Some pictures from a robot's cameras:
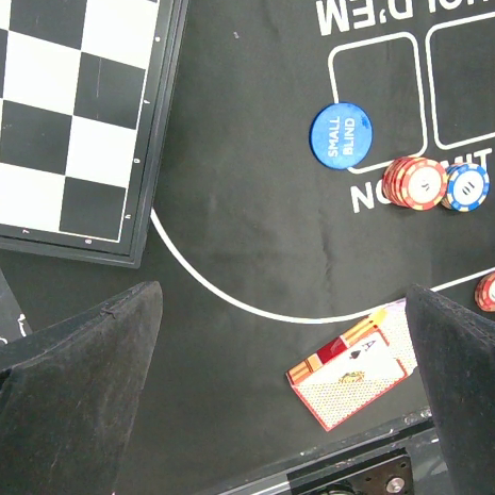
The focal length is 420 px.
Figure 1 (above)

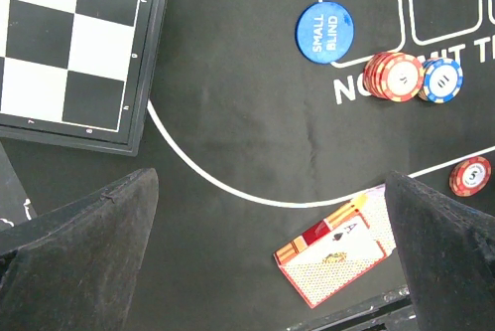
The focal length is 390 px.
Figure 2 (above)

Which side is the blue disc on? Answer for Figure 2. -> right
